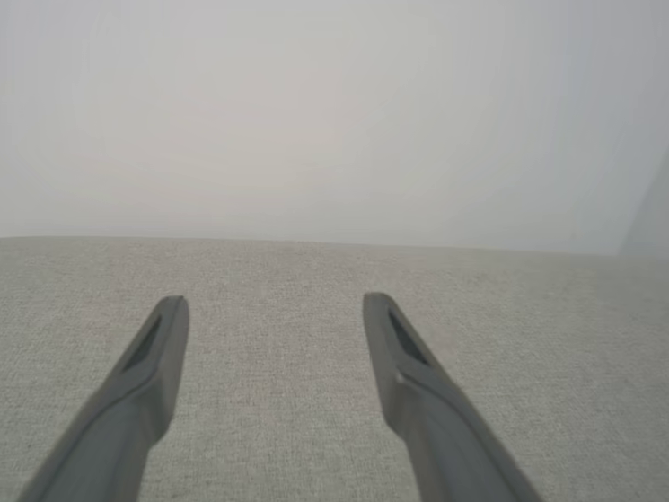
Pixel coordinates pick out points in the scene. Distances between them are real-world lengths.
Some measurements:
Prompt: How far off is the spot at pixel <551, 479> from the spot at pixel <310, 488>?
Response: 0.134 meters

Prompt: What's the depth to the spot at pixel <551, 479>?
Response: 0.258 meters

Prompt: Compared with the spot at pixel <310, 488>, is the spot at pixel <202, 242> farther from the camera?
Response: yep

